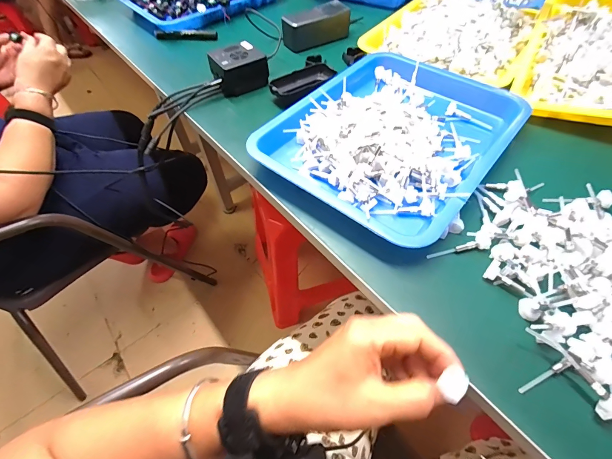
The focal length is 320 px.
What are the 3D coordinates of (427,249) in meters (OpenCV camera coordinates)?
(0.129, 0.021, 0.333)

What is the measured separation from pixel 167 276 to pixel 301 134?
95.9 centimetres

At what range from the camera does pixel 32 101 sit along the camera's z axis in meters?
0.588

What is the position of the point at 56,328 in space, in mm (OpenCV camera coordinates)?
(-841, 332, 1062)

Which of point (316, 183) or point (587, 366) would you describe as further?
point (316, 183)

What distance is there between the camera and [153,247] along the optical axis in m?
1.063

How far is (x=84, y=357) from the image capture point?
1.028m

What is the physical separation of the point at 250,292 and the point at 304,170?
31.90 inches

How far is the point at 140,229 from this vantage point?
0.801 meters

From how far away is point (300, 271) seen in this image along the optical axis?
1.157 meters

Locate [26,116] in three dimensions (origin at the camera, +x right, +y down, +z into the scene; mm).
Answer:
(-529, -215, 596)

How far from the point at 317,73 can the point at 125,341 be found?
103.9cm

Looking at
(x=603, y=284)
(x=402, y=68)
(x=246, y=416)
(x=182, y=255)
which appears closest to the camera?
(x=246, y=416)

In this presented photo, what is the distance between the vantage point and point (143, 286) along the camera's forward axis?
3.897ft

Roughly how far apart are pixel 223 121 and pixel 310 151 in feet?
0.594

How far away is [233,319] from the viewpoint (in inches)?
42.80

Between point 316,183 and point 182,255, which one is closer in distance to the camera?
point 316,183

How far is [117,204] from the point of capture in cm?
68.7

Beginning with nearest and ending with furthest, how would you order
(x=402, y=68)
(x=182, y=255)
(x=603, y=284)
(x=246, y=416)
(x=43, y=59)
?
(x=246, y=416), (x=603, y=284), (x=402, y=68), (x=43, y=59), (x=182, y=255)

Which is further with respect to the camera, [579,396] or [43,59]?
[43,59]

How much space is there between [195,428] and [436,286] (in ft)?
0.808

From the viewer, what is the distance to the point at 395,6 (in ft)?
2.290

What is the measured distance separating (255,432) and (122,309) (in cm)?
116.5
